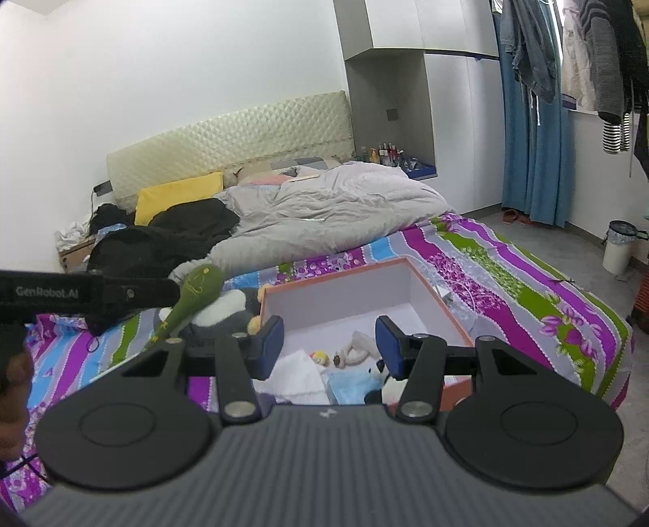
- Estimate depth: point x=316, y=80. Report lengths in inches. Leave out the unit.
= 76.3
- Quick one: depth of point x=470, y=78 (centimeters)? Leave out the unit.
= 171.5
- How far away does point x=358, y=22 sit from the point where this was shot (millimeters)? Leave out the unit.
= 1486
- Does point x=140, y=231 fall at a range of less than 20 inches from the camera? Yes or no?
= No.
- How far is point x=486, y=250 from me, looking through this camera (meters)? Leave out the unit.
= 0.777
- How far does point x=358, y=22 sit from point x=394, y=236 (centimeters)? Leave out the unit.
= 149.0
